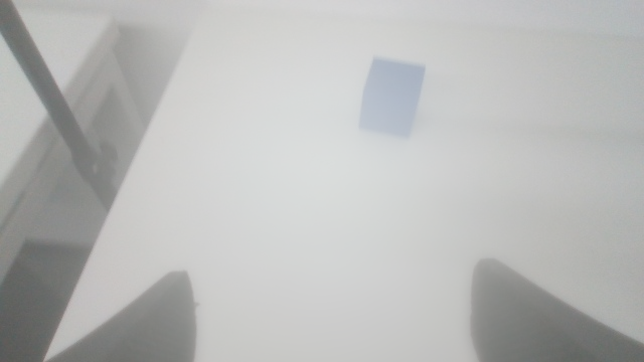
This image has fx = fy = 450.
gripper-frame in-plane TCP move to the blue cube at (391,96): right by 2 in, then up by 0 in
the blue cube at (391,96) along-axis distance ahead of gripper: 11 in
